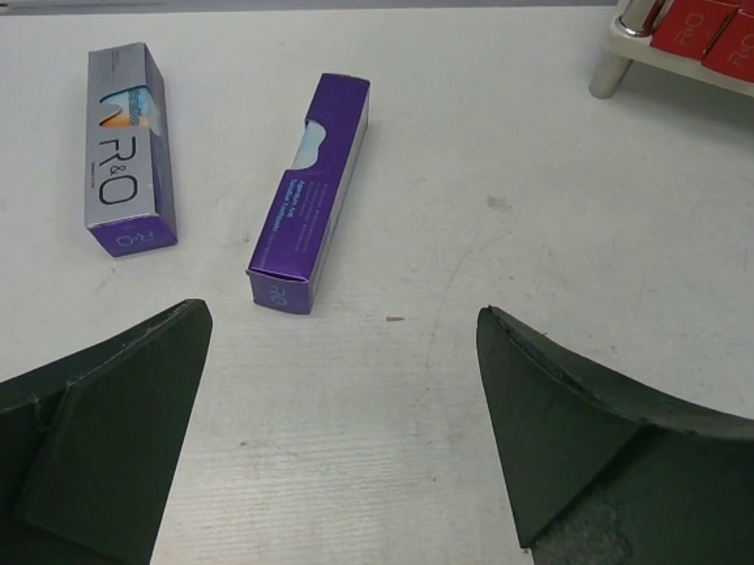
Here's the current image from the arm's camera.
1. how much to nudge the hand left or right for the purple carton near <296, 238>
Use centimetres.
3.6 centimetres to the left.
